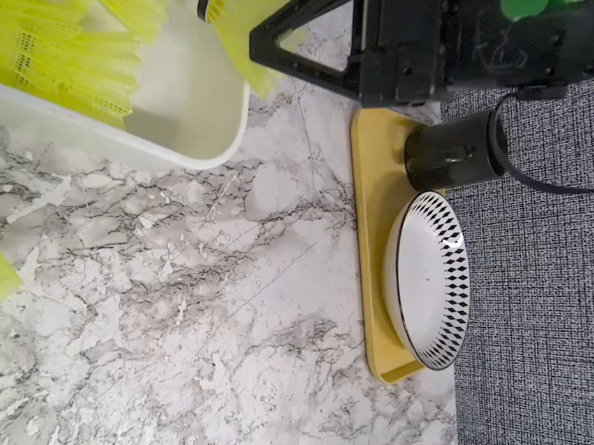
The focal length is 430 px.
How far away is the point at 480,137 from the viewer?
0.567 metres

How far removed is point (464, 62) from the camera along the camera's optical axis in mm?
186

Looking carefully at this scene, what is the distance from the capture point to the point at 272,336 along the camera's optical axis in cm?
38.4

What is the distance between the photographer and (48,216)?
0.781 feet

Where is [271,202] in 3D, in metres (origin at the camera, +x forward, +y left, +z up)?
(0.404, 0.027, 0.015)

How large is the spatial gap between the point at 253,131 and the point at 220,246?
10.8cm

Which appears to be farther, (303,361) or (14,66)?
(303,361)

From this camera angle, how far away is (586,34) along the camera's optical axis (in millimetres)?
175

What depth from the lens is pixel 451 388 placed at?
0.673 meters

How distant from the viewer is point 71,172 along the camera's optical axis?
0.830 ft

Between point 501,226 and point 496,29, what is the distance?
0.621 meters

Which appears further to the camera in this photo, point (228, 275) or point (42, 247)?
point (228, 275)

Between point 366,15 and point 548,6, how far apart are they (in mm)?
59

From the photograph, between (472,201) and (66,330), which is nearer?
(66,330)

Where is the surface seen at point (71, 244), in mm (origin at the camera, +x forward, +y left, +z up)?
(247, 143, -13)

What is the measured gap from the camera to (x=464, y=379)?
0.752 meters

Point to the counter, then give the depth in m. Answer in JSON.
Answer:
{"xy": [180, 400], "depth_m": 0.299}

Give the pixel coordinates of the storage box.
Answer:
(14,108)

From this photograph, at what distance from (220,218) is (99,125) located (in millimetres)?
155
